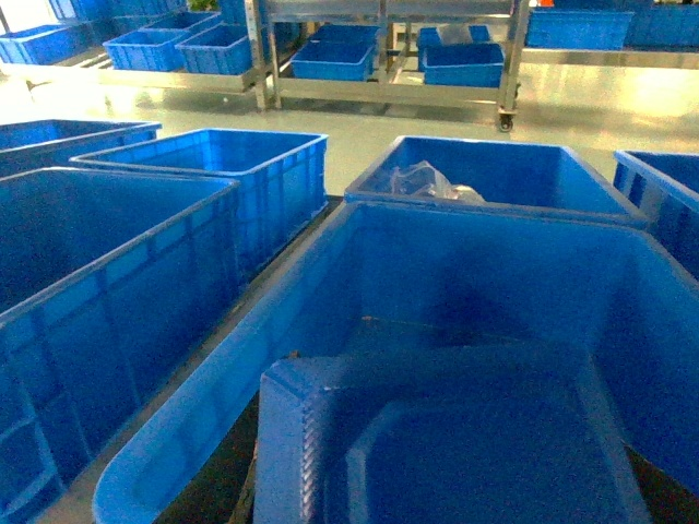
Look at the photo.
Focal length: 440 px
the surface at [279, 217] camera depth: 0.77 m
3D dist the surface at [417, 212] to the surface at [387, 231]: 0.04 m
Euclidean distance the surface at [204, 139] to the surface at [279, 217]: 0.40 m
